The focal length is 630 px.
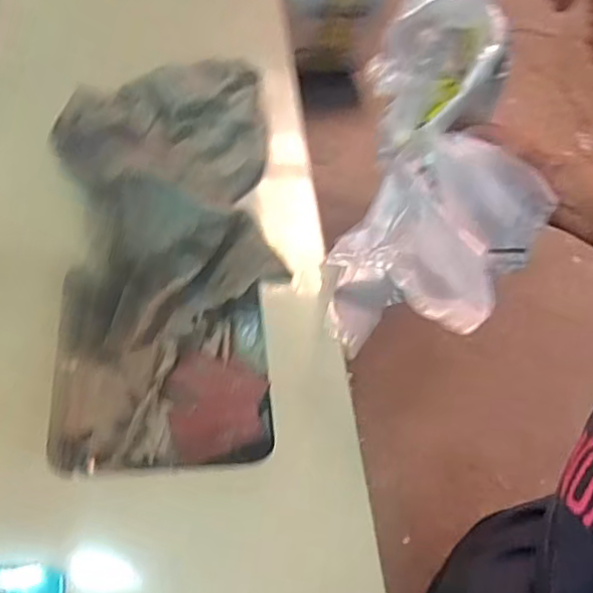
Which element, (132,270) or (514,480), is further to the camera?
(514,480)

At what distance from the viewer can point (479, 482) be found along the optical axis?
4.781ft

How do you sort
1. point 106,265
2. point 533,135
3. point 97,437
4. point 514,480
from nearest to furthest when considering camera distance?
point 97,437
point 106,265
point 514,480
point 533,135

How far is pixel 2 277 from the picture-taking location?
0.506m

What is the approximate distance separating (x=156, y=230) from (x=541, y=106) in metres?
1.936

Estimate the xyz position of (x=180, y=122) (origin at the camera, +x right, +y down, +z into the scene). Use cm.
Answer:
(-10.6, -15.6, 58.9)

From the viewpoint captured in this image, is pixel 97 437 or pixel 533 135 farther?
pixel 533 135

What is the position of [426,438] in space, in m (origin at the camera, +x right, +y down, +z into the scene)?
(0.313, 0.345, 1.519)

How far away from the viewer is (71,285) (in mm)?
514

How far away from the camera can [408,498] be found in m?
1.456

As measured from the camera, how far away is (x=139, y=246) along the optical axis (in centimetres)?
52.6

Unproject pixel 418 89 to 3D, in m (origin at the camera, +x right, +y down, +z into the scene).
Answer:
(0.105, -0.178, 0.578)

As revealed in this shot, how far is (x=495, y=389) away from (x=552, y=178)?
1.079 metres

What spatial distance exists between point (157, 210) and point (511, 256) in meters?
0.301

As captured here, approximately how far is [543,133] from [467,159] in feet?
5.803

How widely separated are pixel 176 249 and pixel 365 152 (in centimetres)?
172.1

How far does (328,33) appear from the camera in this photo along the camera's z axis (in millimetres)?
1918

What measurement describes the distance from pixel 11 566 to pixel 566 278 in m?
1.431

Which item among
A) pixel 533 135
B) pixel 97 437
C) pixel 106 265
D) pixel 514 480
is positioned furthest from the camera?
pixel 533 135

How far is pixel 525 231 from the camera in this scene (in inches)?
21.48

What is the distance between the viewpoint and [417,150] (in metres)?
0.556

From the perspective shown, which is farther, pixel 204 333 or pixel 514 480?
pixel 514 480

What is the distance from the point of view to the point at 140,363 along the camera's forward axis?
0.500 meters
